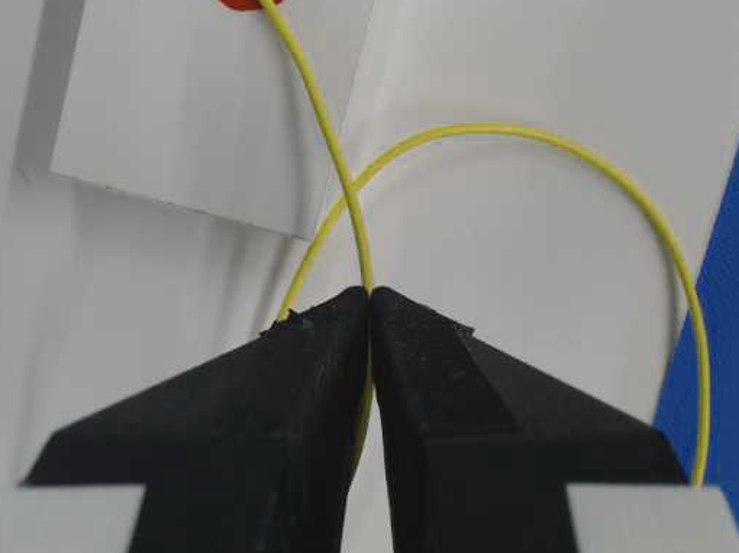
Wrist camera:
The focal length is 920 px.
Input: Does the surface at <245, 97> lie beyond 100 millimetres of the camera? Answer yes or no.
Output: Yes
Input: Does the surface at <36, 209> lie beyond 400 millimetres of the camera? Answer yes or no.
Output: No
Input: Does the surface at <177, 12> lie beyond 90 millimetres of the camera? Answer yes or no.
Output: Yes
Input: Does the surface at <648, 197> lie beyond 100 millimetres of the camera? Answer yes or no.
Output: Yes
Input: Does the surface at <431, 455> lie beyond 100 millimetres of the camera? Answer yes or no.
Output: No
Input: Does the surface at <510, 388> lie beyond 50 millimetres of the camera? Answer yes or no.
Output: Yes
